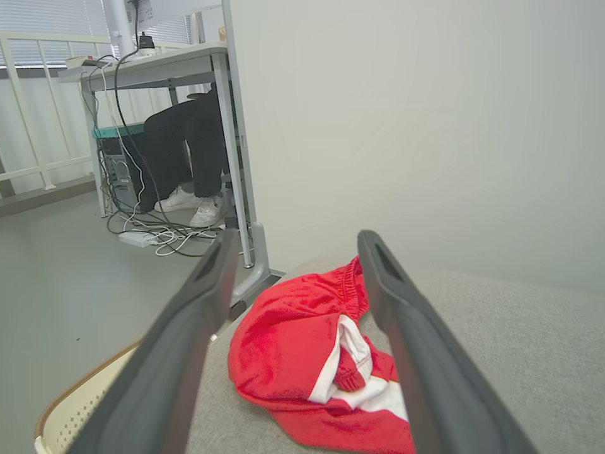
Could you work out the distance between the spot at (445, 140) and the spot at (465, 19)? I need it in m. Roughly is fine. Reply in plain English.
0.22m
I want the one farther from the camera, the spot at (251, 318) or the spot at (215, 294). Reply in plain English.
The spot at (251, 318) is the more distant one.
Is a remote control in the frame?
No.
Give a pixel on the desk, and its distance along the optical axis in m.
(156, 60), 1.06m
